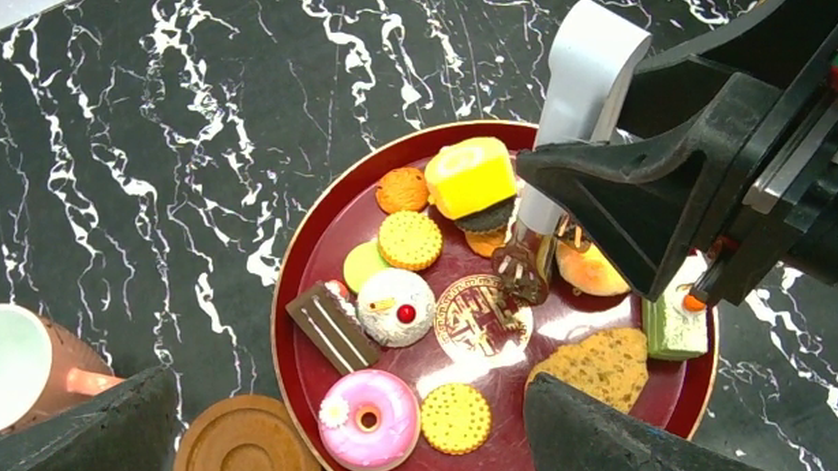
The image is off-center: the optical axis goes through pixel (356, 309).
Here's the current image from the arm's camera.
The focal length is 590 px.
### Using camera axes x right, y up, z backward, what displacement in millimeters would take the gripper's fingertips to the cup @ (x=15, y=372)?
(-220, -24, -233)

